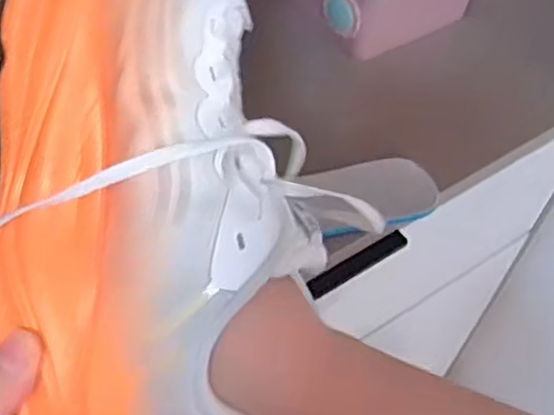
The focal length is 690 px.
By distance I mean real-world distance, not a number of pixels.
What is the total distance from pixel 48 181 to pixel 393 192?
1.169 ft

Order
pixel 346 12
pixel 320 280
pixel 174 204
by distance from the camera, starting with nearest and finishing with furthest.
pixel 174 204 → pixel 320 280 → pixel 346 12

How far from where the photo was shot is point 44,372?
0.796ft

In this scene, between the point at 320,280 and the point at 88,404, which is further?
the point at 320,280

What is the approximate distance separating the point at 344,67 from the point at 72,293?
18.72 inches

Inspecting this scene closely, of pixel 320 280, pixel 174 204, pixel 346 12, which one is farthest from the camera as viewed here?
pixel 346 12

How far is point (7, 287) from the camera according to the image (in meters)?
0.249

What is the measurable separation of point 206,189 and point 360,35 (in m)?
0.450

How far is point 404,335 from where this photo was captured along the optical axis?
790mm

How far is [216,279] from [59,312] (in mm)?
62

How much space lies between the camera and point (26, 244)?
252mm

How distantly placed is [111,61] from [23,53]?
0.107 feet

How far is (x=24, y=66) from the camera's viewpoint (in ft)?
0.803

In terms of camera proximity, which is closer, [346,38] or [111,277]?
[111,277]

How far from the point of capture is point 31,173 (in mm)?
254

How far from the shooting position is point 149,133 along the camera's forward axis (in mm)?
245

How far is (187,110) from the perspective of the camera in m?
0.251

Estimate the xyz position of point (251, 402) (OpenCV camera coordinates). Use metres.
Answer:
(-0.011, 0.078, 0.280)

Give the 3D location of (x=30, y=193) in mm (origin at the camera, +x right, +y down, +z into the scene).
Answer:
(-93, -5, 254)

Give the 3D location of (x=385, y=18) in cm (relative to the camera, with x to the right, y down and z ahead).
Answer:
(10.0, -17.7, 65.4)

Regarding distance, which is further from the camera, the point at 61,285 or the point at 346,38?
the point at 346,38

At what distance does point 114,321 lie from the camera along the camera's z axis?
0.247 meters

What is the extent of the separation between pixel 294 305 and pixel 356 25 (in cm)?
41.7
